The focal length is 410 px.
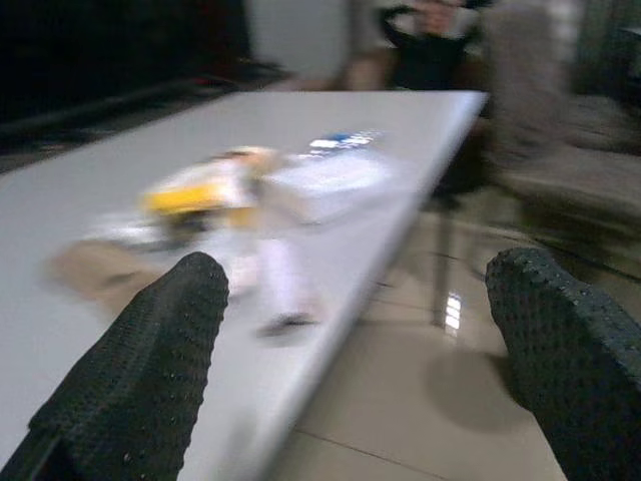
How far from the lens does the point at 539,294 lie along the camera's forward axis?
3.13 inches

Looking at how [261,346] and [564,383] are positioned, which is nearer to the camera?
[564,383]

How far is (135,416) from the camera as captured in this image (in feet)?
0.197

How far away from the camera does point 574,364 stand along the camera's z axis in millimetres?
69

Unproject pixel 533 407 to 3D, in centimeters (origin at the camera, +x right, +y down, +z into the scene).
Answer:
(4.1, 3.3, 8.1)

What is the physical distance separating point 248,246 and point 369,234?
0.115 m

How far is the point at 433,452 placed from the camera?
2.907 feet

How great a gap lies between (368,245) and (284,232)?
8.9 cm

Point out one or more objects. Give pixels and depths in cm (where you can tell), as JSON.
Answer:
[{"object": "trash", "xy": [229, 200], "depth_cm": 40.7}, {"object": "person", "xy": [432, 30]}]

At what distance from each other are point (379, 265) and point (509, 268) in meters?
0.264

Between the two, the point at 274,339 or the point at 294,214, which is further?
the point at 294,214

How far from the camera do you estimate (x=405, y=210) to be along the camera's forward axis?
435 mm

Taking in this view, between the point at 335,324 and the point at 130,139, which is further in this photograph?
the point at 130,139

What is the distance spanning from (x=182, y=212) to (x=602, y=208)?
1.018 metres

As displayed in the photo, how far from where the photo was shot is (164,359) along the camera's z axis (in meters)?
0.068

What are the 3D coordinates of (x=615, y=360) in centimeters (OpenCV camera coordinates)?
(4.2, 1.7, 6.0)

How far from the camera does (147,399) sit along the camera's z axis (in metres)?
0.063

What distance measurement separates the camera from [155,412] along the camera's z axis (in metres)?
0.066
